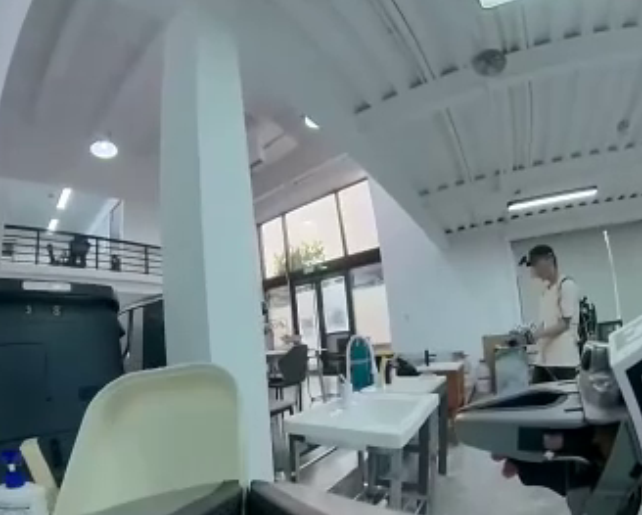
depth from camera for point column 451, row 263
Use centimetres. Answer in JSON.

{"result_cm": 539.9}

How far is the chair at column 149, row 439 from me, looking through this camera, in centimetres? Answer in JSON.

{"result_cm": 10.5}

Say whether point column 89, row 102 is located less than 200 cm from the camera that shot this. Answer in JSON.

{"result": false}

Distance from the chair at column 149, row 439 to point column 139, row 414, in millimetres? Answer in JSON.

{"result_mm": 14}

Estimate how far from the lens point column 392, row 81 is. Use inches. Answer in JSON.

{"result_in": 86.4}

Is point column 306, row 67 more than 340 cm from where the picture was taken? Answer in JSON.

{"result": false}

